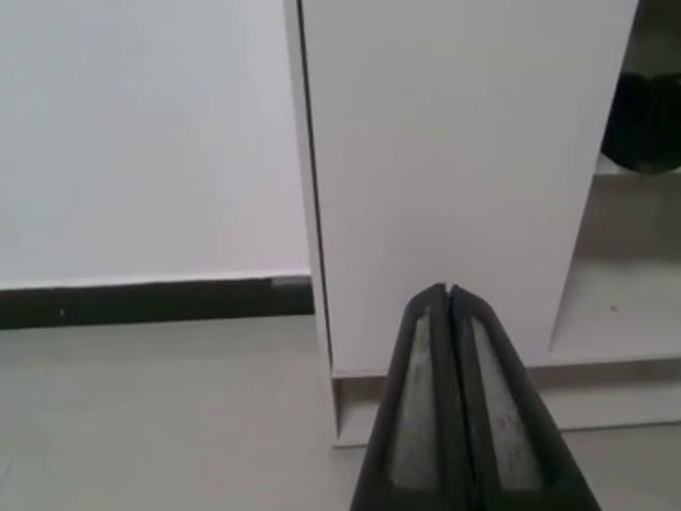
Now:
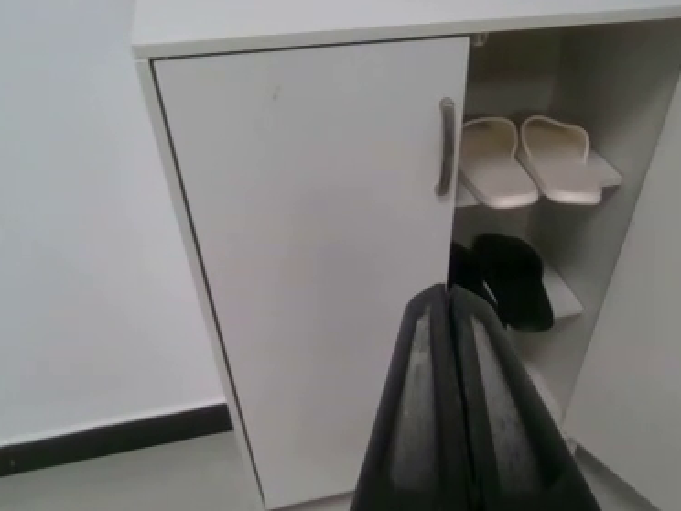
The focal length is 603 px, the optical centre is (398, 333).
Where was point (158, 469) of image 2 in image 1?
[218, 344]
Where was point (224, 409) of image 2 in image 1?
[301, 285]
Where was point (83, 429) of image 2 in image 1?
[142, 283]
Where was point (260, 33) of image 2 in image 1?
out of view
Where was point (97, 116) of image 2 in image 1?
out of view
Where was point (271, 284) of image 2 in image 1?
out of view
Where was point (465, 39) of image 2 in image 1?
out of view
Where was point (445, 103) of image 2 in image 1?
out of view
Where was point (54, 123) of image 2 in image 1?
out of view
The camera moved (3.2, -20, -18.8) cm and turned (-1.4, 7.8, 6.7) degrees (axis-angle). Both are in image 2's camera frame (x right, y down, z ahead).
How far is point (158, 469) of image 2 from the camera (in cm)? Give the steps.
Match in image 1: (218, 344)
Lens distortion: small
With the camera's turn undone = (218, 344) rotated by (1.4, -7.8, -6.7) degrees = (126, 356)
Shift in y = 356 − 469 = -113 px
Pixels from centre = 356 − 333 = 23 px
Depth = (focal length × move down − pixels from centre × move ahead) ÷ shift = (603 × (-20) − 23 × (-18.8)) ÷ (-113) = (-12060 − (-432.4)) ÷ (-113) = -11627.6 ÷ (-113) = 102.9 cm
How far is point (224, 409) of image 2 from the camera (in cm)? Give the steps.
Match in image 1: (301, 285)
Lens distortion: small
With the camera's turn undone = (301, 285) rotated by (1.4, -7.8, -6.7) degrees = (208, 285)
Shift in y = 285 − 409 = -124 px
Pixels from centre = 285 − 333 = -48 px
Depth = (focal length × move down − pixels from centre × move ahead) ÷ shift = (603 × (-20) − (-48) × (-18.8)) ÷ (-124) = (-12060 − 902.4) ÷ (-124) = -12962.4 ÷ (-124) = 104.5 cm
